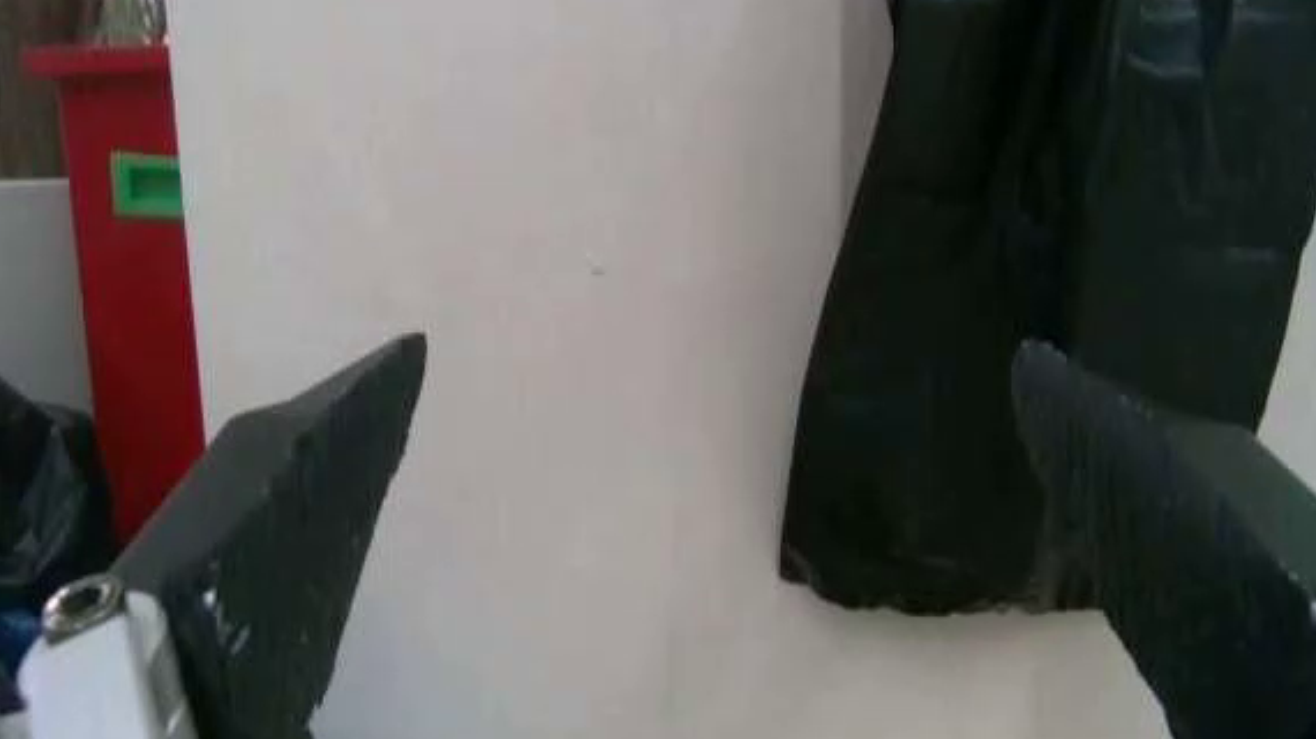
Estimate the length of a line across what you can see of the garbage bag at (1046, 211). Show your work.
Physical size: about 27.1 cm
Endpoints: (861, 188), (1303, 243)
Size in the image = sqrt((1303 - 861)^2 + (243 - 188)^2) = 445 px
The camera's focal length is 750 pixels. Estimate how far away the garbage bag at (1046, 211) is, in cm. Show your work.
Depth = focal length * physical size / size in the image = 750 * 27.1 / 445 = 45.7 cm
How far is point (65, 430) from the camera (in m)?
0.641
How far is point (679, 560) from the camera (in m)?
0.570
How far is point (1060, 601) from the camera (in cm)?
55.1
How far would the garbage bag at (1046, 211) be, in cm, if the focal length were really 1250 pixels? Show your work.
Depth = focal length * physical size / size in the image = 1250 * 27.1 / 445 = 76.1 cm
